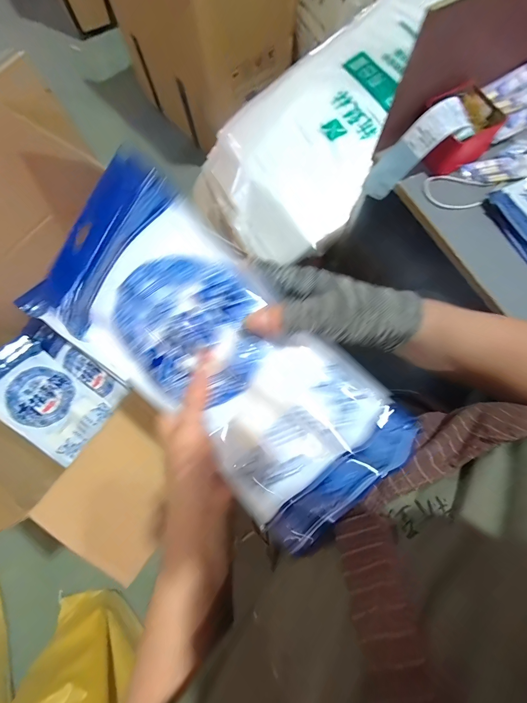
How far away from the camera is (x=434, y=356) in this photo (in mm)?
251

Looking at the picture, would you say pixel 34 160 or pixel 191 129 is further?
pixel 191 129

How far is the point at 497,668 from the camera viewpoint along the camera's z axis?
12.5 centimetres

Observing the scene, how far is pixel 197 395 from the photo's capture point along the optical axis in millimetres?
231

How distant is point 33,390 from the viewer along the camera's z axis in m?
0.599

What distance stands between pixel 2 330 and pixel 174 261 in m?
0.567

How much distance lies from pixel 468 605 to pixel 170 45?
1.319 m

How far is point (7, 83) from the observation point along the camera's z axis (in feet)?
1.313

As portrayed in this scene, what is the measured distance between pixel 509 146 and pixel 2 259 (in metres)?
0.900

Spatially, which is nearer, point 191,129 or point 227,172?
point 227,172

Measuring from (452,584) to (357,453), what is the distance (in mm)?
78

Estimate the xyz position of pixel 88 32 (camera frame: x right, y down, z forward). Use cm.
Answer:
(-75.5, -137.2, 125.8)

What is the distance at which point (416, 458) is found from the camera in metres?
0.216

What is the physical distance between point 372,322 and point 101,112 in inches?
62.39

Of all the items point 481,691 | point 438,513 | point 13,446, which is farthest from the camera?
point 13,446

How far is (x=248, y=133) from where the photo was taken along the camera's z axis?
29.42 inches

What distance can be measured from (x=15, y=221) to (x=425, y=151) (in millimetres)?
700

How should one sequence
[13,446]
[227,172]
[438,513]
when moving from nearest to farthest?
[438,513] < [13,446] < [227,172]

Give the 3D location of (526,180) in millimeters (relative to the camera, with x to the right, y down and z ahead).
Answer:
(407, -264, 451)

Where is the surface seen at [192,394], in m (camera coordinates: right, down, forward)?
(-0.056, 0.034, 0.231)

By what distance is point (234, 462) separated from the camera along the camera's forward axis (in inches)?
9.22

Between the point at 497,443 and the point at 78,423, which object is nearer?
the point at 497,443

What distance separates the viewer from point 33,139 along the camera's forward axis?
0.462m
